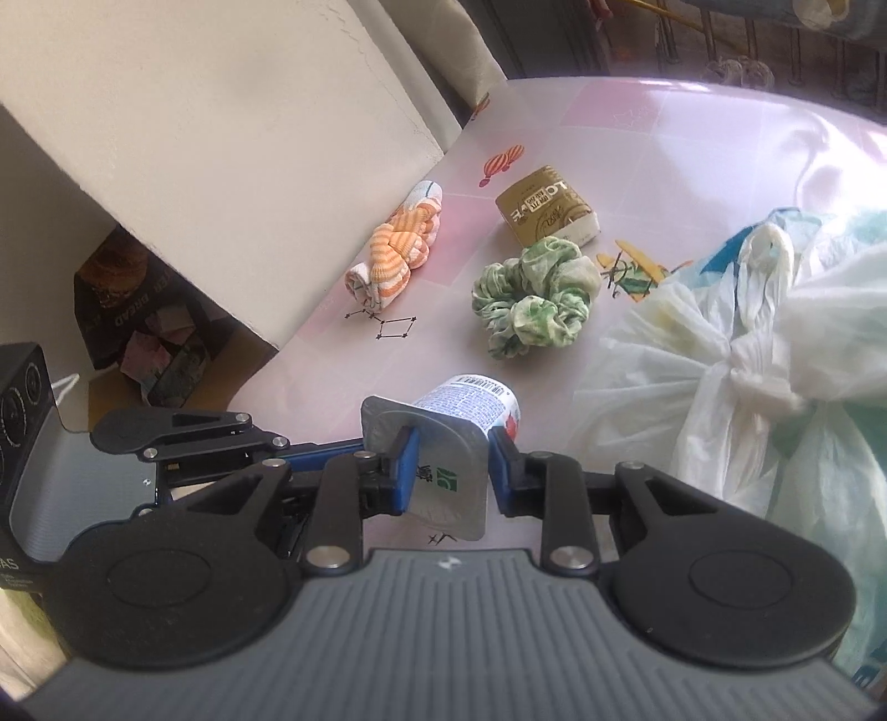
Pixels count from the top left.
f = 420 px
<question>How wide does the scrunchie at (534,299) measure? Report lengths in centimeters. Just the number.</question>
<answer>7.8</answer>
